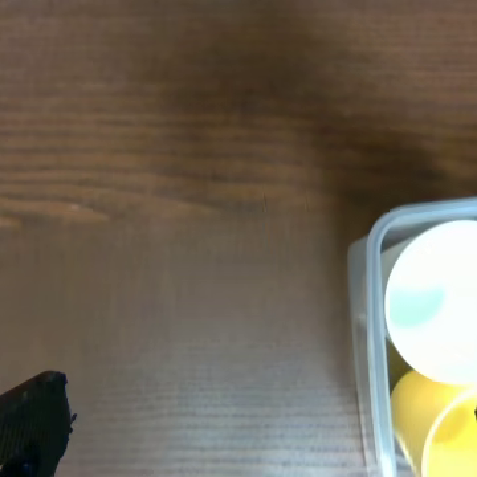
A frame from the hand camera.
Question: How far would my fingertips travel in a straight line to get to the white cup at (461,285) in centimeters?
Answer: 15.5 cm

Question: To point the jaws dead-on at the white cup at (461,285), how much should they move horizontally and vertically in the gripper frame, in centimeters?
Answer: 9.9 cm to the right, 4.3 cm down

